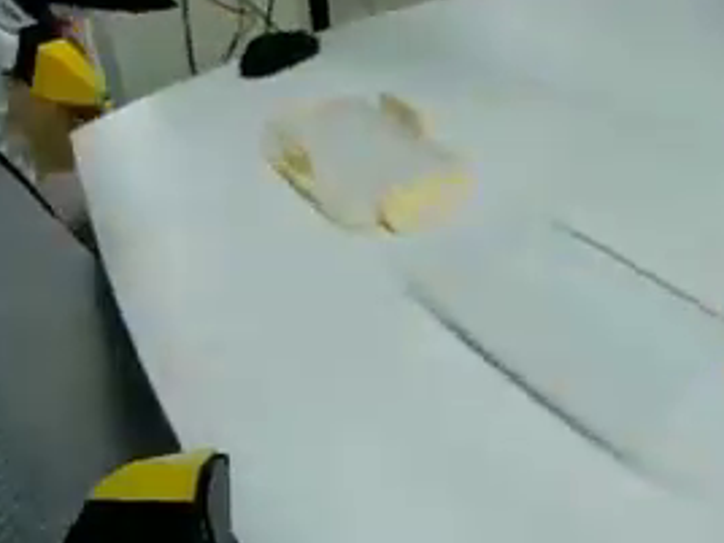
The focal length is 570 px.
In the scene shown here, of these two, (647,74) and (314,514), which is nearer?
(314,514)

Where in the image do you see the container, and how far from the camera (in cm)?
(366, 158), 44.5 cm

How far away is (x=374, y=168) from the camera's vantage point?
43.0 centimetres

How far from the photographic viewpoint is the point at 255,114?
21.40 inches

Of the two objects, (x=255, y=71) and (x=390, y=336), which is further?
(x=255, y=71)

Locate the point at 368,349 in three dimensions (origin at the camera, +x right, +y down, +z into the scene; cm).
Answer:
(0.3, 4.1, 30.4)

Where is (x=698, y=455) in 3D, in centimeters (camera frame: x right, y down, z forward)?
(14.4, 8.8, 21.7)

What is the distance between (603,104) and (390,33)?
31.8cm

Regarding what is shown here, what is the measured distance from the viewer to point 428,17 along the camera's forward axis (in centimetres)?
71.6

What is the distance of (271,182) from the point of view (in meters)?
0.45

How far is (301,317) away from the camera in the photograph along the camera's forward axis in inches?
13.01

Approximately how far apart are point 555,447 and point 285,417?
13.1 centimetres

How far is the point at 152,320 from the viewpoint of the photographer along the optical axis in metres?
0.35

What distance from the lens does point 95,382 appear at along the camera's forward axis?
318 mm

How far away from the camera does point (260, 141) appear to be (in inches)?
19.71

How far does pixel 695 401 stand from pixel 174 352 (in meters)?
0.28

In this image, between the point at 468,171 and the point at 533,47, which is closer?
the point at 468,171

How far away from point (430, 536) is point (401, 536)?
0.041ft
